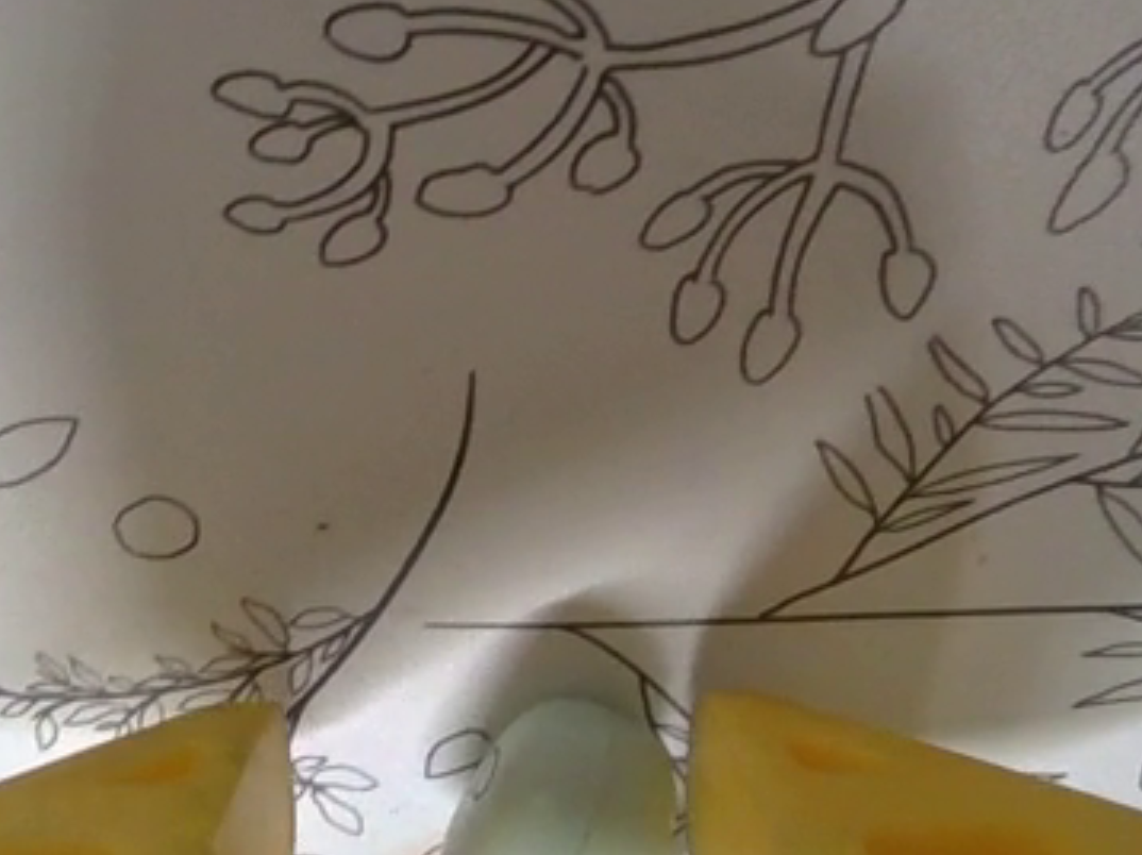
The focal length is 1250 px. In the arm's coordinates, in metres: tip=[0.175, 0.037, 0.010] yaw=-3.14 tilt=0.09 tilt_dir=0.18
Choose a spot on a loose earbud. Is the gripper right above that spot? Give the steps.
Loose earbud: pixel (559, 850)
Where the gripper would land: (490, 754)
Error right in the picture ≈ 0.005 m
Error up in the picture ≈ -0.003 m
Picture right, in the arm's axes = (cos(yaw), sin(yaw)) = (cos(-3.14), sin(-3.14)) = (-1.000, -0.002)
Picture up, in the arm's axes = (-sin(yaw), cos(yaw)) = (0.002, -1.000)
Move = error right × picture right + error up × picture up = 0.005 × (-1.000, -0.002) + (-0.003) × (0.002, -1.000) = (-0.005, 0.003) m
New position = tip + move = (0.175, 0.037) + (-0.005, 0.003) = (0.170, 0.040) m
Distance to move = √((-0.005)² + 0.003²) = 0.006 m
Lined up (within 0.02 m)? 0.006 < 0.02, so yes
